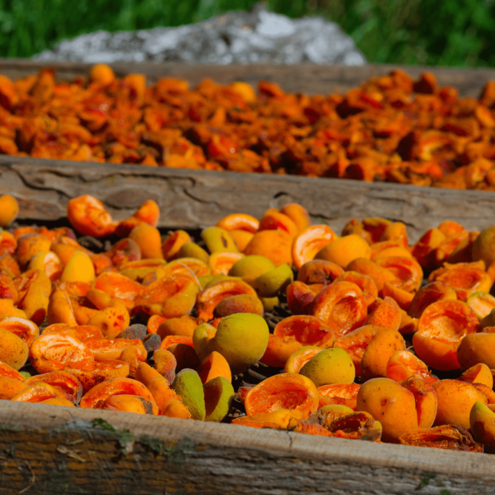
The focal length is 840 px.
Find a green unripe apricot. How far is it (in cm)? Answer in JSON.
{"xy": [241, 340], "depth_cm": 50.0}
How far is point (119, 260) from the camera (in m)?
0.664
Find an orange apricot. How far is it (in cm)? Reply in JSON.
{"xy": [113, 390], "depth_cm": 47.9}
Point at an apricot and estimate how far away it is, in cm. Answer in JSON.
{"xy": [282, 395], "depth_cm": 48.7}
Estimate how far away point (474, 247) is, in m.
0.638
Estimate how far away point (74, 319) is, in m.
0.565
